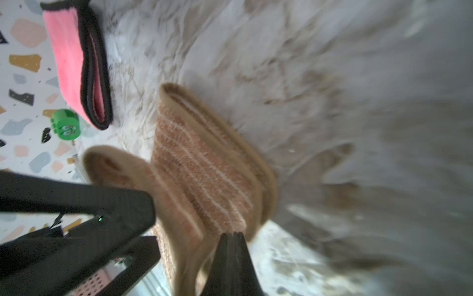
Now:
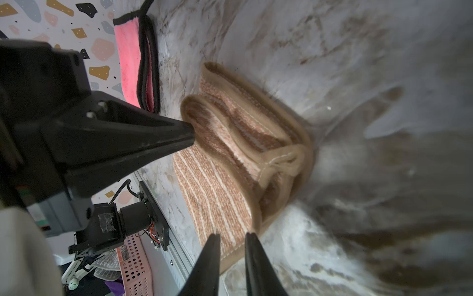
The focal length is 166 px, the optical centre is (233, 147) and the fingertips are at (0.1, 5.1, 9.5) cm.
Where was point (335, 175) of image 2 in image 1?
[297, 212]
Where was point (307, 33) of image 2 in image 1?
[271, 75]
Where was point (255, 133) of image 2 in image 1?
[221, 167]
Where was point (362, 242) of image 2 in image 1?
[320, 271]
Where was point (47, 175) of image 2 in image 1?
out of view
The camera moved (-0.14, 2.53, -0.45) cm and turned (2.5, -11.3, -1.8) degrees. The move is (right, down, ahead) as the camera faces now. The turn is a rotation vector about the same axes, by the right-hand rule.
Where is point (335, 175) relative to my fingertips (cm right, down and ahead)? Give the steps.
Match in image 1: (297, 212)
Lens distortion: small
Corrected for the turn = (297, 212) rotated by (-2.5, 11.3, 1.8) degrees = (338, 231)
Disparity in y = 231 - 175 = 56 px
Pixels from centre = 231 - 147 = 84 px
Depth = (focal length × move down - pixels from centre × move ahead) / disparity = (166 × 2.53 - 84 × (-0.45)) / 56 = (419.98 - (-37.8)) / 56 = 457.78 / 56 = 8.2 cm
Right of the camera = (x - centre x) × depth / focal length = (335 - 233) × 8.2 / 166 = 5.0 cm
Down from the camera = (y - centre y) × depth / focal length = (175 - 147) × 8.2 / 166 = 1.4 cm
Offset = (right, down, depth) - fingertips = (5.0, 1.4, 8.2) - (0.1, 5.1, 9.5) = (4.9, -3.7, -1.3) cm
Between the fingers? no
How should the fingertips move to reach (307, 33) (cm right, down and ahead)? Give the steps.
Match in image 1: (271, 75)
Lens distortion: small
Corrected for the turn = (271, 75) rotated by (-2.5, 11.3, 1.8) degrees = (309, 81)
Disparity in y = 81 - 33 = 48 px
Pixels from centre = 81 - 147 = -66 px
Depth = (focal length × move down - pixels from centre × move ahead) / disparity = (166 × 2.53 - (-66) × (-0.45)) / 48 = (419.98 - 29.7) / 48 = 390.28 / 48 = 8.1 cm
Right of the camera ≈ 3.7 cm
Down from the camera ≈ -5.2 cm
Offset = (right, down, depth) - fingertips = (3.7, -5.2, 8.1) - (0.1, 5.1, 9.5) = (3.6, -10.3, -1.4) cm
Between the fingers? no
